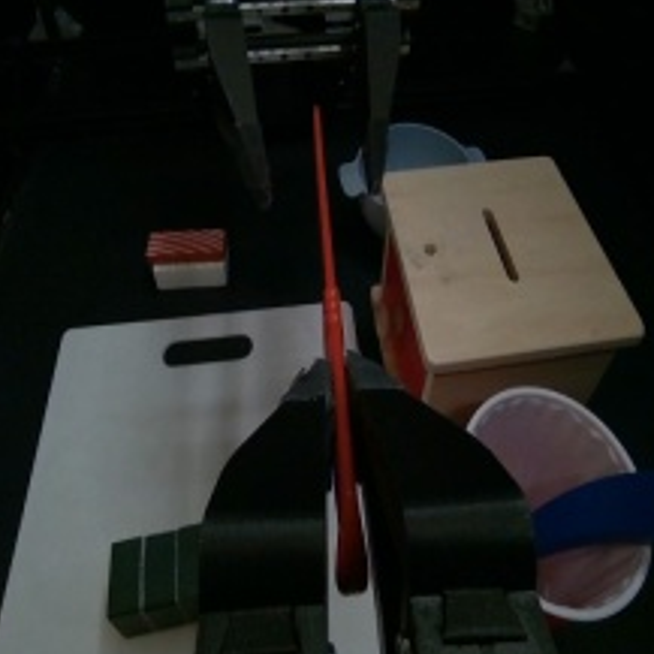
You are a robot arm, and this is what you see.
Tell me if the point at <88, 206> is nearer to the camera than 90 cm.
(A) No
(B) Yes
B
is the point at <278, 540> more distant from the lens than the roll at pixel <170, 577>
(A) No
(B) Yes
A
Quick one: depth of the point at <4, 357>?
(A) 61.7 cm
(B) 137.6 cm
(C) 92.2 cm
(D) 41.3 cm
D
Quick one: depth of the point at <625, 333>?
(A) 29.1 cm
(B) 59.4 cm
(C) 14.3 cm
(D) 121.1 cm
A
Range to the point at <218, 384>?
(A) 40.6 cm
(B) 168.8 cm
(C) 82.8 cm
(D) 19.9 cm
A
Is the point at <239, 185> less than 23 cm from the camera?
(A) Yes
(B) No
B
